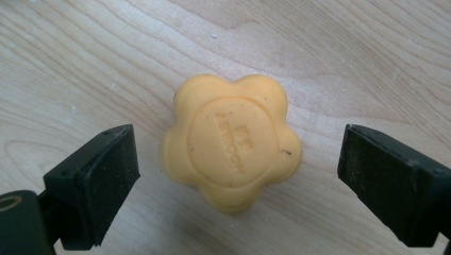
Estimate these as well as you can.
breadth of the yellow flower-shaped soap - 6 centimetres
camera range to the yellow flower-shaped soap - 10 centimetres
